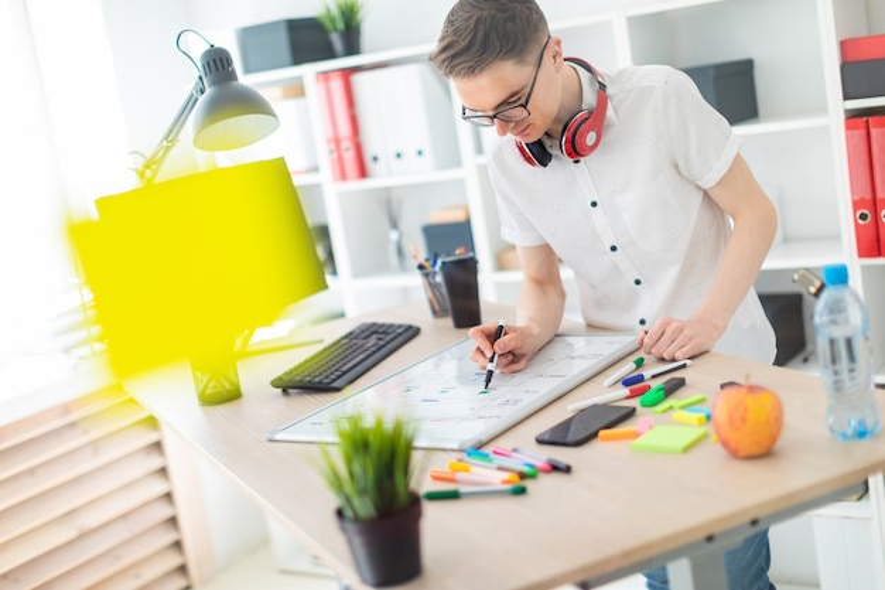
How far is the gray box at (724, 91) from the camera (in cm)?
297.7
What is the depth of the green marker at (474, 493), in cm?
139.6
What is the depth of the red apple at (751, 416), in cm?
133.5
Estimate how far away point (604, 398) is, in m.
1.656
